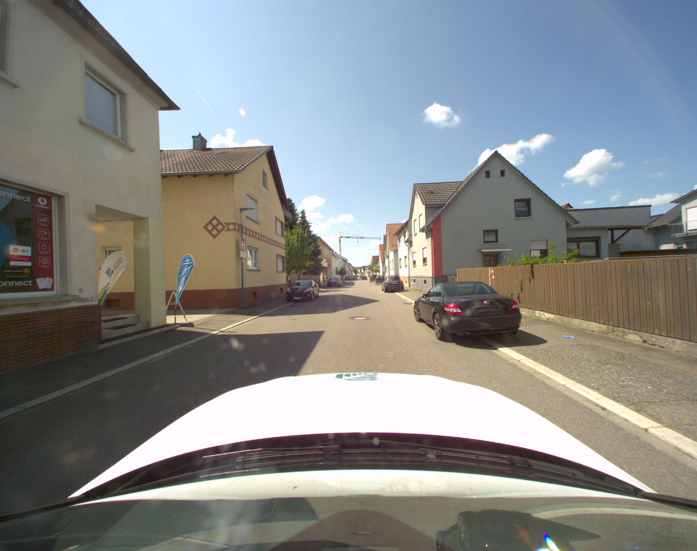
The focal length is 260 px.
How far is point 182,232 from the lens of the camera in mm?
12549

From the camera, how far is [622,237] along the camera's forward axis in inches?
1022

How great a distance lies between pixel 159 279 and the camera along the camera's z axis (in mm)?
7851

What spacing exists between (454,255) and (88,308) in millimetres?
18380

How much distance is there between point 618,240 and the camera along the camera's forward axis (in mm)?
21922

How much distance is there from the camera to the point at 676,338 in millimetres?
4422

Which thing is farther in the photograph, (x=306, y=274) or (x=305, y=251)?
(x=306, y=274)

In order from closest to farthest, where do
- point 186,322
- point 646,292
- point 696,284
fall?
point 696,284, point 646,292, point 186,322

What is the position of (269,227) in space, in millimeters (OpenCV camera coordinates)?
(-5777, -3160, 17838)

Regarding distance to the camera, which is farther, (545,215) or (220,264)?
(545,215)

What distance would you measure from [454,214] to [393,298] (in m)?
7.62

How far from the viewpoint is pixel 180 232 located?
1253 centimetres

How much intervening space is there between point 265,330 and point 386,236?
129 ft

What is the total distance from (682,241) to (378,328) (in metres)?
33.8

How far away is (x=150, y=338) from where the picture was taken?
22.1 feet

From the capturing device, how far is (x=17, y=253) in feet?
15.6

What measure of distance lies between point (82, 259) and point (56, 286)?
2.20 feet

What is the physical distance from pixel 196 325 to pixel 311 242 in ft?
88.3

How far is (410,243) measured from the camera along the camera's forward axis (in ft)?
88.3

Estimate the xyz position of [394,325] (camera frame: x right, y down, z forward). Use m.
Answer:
(1.23, 1.53, 7.76)

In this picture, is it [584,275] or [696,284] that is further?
[584,275]

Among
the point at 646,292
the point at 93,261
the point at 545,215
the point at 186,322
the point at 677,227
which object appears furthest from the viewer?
the point at 677,227

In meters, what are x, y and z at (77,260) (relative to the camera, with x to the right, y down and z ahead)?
(-5.91, -0.29, 5.57)
